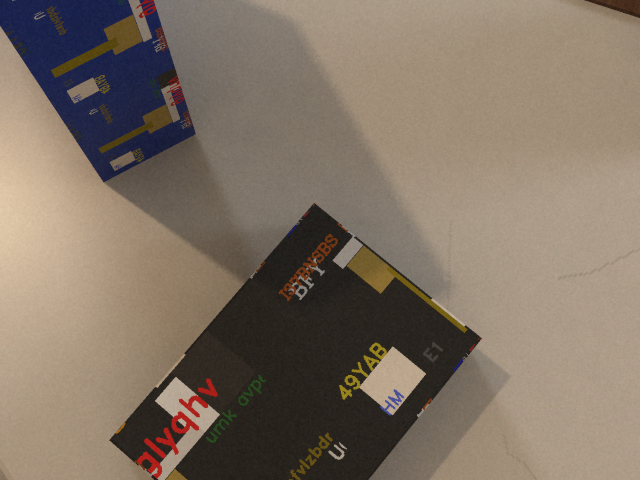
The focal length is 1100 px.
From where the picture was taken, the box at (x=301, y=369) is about 314 mm away.
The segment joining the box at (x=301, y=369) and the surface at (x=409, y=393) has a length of 31 mm.
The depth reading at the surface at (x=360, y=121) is 359 mm.
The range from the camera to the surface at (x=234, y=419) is 311 mm.
